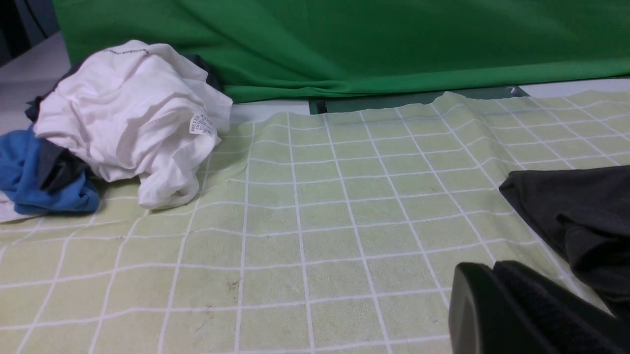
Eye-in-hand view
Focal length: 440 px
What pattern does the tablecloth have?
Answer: The tablecloth has a grid of pale lines forming large squares.
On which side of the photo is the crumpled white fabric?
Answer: The crumpled white fabric is on the left side.
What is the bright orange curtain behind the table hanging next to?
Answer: The curtain is green, not orange.
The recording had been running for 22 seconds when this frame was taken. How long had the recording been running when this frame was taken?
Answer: It had been running for 22 seconds.
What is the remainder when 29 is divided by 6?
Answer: The remainder is 5.
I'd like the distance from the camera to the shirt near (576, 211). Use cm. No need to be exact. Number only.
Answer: 34
